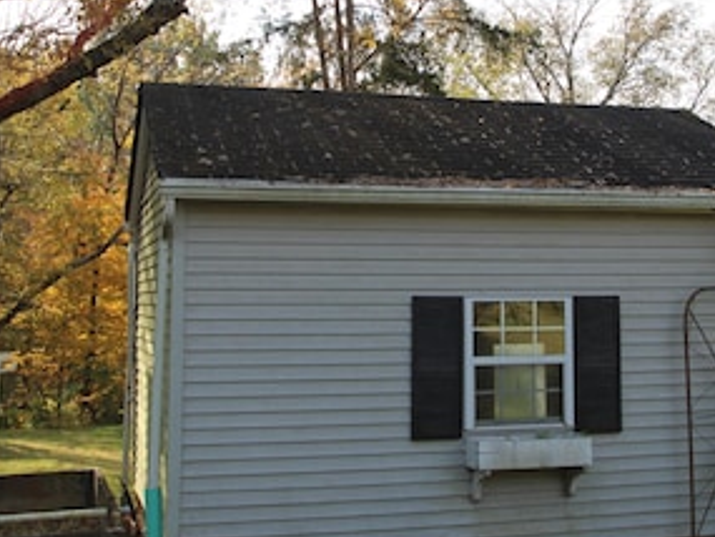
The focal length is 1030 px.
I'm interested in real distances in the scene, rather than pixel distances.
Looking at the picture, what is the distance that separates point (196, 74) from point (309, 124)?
19.4 metres

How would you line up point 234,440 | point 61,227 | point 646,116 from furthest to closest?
point 61,227 → point 646,116 → point 234,440

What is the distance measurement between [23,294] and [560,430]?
17.6 metres

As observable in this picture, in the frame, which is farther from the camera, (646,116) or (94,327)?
(94,327)

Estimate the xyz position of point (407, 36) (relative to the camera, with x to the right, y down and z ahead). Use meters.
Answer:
(1.04, -4.83, 21.17)

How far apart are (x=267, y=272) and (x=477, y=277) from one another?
5.63ft

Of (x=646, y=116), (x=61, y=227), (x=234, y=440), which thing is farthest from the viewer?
(x=61, y=227)

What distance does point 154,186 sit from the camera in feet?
30.9

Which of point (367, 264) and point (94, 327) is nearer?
point (367, 264)

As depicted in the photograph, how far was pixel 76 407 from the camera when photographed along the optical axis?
26.1 meters

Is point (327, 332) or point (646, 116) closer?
point (327, 332)

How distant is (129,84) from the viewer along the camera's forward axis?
2615cm

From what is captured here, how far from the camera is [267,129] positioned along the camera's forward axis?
28.9ft

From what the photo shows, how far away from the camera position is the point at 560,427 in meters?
8.40

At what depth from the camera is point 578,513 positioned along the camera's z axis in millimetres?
8528

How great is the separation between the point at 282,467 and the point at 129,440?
400 cm

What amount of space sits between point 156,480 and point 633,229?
4.40 m

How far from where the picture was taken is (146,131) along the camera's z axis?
944 cm

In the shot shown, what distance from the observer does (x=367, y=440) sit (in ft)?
26.5

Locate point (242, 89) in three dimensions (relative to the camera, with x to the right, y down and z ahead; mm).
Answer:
(-1128, -1761, 10030)

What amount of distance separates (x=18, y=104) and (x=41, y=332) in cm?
1537

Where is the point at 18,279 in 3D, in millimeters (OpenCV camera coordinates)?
(-8527, 247, 26360)

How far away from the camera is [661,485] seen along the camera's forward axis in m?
8.74
